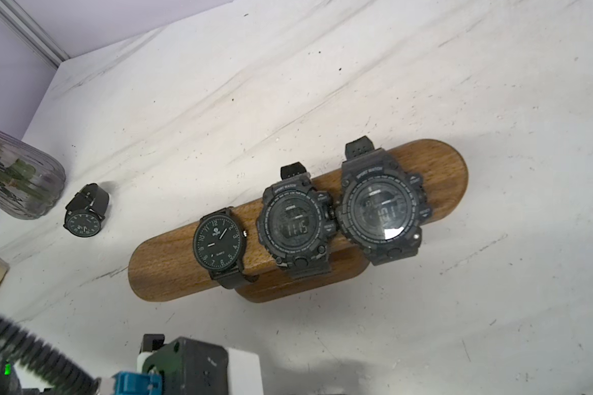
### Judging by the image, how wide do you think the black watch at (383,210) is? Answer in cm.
5.0

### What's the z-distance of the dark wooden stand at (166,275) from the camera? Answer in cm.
26.8

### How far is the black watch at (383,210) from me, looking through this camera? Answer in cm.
20.2

